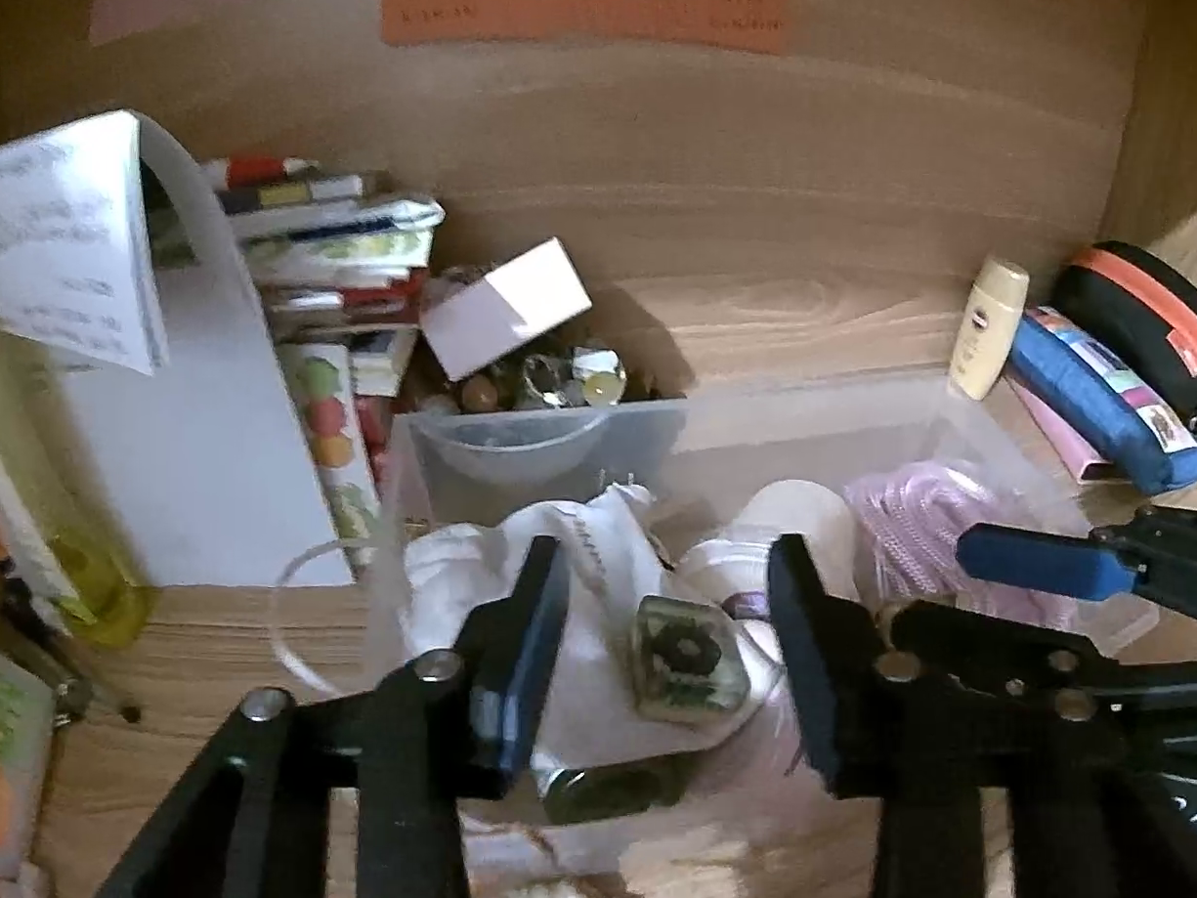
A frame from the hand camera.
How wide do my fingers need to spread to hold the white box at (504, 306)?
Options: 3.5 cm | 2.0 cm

3.5 cm

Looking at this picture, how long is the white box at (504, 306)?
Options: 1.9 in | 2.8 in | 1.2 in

2.8 in

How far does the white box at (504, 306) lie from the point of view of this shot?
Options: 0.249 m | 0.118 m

0.249 m

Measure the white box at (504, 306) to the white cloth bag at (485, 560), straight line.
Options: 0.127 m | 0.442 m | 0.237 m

0.127 m

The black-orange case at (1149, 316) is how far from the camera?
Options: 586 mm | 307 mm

307 mm

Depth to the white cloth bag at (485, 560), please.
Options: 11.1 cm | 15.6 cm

15.6 cm

